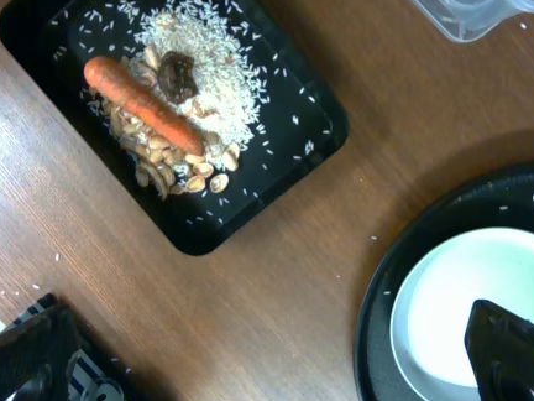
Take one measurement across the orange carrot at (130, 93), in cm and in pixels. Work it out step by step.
Physical size ≈ 12.2 cm
Opposite edges: (88, 61), (203, 151)
Size in the image = sqrt((203 - 88)^2 + (151 - 61)^2) = 146 px
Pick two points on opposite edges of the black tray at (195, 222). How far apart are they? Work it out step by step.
Physical size ≈ 19.5 cm
Opposite edges: (90, 145), (256, 4)
Size in the image = sqrt((256 - 90)^2 + (145 - 4)^2) = 218 px
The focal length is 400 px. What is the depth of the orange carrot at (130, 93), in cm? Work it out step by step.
Distance from the camera = focal length * physical size / size in the image = 400 * 12.2 / 146 = 33.4 cm
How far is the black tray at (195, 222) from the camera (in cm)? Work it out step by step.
Distance from the camera = focal length * physical size / size in the image = 400 * 19.5 / 218 = 35.8 cm
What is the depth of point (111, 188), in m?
0.385
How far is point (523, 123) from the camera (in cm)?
36.9
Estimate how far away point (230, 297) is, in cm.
39.4
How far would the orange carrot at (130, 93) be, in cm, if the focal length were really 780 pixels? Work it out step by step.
Distance from the camera = focal length * physical size / size in the image = 780 * 12.2 / 146 = 65.2 cm
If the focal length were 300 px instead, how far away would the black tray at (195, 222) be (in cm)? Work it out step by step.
Distance from the camera = focal length * physical size / size in the image = 300 * 19.5 / 218 = 26.8 cm
